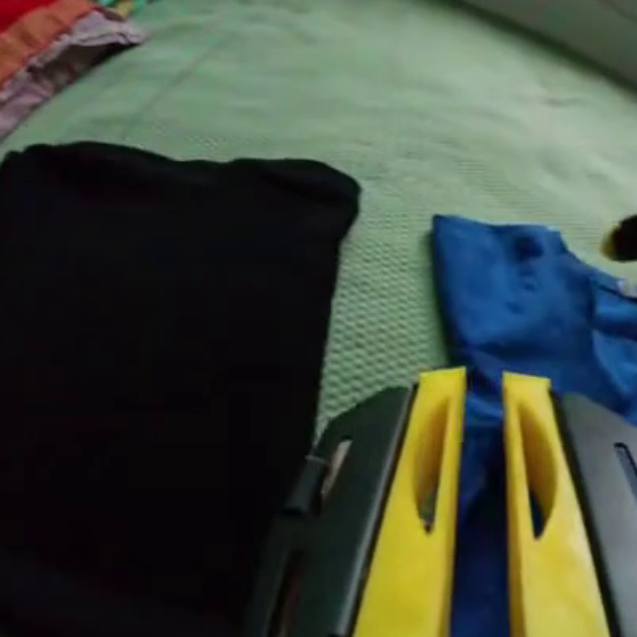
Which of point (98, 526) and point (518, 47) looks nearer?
point (98, 526)

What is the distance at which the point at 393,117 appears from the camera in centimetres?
59.7

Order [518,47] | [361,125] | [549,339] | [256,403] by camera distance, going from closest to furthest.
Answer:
[256,403], [549,339], [361,125], [518,47]

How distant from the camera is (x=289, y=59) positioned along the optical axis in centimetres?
68.9

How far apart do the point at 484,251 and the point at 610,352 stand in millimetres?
164

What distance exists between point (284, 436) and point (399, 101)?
1.831 ft

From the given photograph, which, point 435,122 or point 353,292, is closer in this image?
point 353,292

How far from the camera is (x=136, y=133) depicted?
0.499m

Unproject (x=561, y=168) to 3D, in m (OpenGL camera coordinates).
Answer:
(0.361, 0.254, -0.620)

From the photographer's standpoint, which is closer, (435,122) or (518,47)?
(435,122)

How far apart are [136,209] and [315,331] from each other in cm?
18.7

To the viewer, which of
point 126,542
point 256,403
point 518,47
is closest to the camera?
point 126,542

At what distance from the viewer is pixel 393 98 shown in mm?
646

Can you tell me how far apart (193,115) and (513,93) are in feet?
2.075

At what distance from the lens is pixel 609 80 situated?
1.282m

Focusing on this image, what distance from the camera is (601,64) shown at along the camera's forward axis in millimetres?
1439

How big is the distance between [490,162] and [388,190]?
197 millimetres

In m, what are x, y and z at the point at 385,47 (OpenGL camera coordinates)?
(0.089, 0.536, -0.814)

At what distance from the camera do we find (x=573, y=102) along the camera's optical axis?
0.923 metres

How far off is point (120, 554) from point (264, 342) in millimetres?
157

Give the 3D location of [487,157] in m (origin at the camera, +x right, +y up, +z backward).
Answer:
(0.217, 0.231, -0.575)

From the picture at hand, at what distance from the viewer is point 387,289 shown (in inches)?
14.79

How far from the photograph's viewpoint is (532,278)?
376 mm
